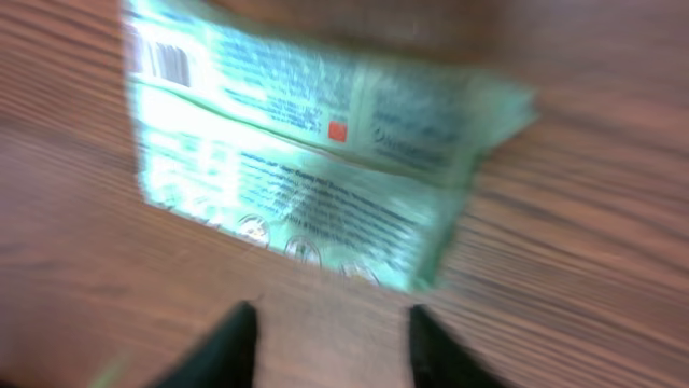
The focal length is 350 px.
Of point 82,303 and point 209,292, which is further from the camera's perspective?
point 82,303

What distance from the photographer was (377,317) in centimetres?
16.3

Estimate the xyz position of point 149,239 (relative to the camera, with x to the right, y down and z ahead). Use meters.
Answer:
(-0.104, 0.025, 0.188)

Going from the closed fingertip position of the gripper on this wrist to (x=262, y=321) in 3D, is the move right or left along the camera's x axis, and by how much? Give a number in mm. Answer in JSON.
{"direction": "left", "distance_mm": 43}

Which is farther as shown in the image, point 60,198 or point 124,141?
point 60,198

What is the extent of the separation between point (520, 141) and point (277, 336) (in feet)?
0.504

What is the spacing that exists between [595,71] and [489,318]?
0.099 meters

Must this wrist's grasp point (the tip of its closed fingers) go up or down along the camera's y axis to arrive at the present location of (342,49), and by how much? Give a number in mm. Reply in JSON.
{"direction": "up", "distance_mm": 83}

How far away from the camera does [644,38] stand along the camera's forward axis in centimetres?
9.3

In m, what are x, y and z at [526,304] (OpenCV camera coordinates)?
(0.074, 0.044, 0.138)

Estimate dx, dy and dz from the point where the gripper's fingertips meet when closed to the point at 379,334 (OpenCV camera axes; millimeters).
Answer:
(18, 33, 72)

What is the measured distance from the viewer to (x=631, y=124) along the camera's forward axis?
10.2 centimetres

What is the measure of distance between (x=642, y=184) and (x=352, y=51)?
0.101m

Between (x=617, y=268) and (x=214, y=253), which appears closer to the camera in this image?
(x=617, y=268)

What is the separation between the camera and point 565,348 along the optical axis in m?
0.141

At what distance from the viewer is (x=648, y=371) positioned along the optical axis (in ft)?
0.440

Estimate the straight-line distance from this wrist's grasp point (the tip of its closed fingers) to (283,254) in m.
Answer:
0.074

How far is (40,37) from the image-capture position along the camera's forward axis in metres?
0.152

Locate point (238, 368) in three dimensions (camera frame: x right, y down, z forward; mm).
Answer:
(-23, 40, 79)

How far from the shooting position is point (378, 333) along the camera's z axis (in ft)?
0.548

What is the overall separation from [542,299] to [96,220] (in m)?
0.225

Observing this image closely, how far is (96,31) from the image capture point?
14.2 cm

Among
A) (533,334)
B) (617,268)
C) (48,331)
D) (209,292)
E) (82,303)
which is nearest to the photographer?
(617,268)

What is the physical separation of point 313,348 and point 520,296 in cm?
10.7

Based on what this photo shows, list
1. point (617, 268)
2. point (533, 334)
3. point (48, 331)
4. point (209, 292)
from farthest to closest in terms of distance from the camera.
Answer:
point (48, 331) > point (209, 292) > point (533, 334) > point (617, 268)

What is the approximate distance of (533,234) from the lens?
0.410ft

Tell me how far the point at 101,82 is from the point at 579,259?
8.11 inches
